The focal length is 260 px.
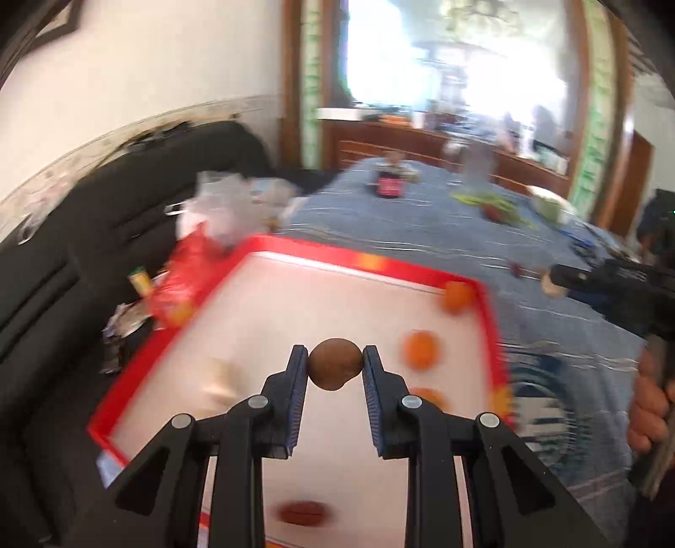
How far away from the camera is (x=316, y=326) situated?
0.22m

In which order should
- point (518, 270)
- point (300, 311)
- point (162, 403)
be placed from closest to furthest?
point (162, 403), point (300, 311), point (518, 270)

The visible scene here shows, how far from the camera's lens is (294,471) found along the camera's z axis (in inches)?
5.02

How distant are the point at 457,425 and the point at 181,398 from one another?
6.97 inches

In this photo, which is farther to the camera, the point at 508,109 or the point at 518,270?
the point at 508,109

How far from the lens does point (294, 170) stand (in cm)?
128.4

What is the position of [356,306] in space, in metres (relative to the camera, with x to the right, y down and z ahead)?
(0.020, 0.020, 0.246)

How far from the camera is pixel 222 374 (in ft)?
0.49

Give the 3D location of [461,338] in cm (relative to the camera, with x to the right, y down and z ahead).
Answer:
(11.8, 5.0, 22.1)

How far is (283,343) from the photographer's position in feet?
0.67

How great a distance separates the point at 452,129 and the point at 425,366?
3.967ft

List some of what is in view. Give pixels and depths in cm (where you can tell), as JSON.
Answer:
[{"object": "red-rimmed tray", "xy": [379, 266], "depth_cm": 27.2}, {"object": "dark fruit", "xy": [302, 513]}]

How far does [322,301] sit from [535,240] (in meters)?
0.44

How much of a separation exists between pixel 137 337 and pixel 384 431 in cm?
77.4

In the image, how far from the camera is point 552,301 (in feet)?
0.87

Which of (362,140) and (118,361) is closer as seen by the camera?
(118,361)

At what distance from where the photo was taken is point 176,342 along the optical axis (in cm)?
18.3

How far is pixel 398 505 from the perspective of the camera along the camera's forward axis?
113 mm
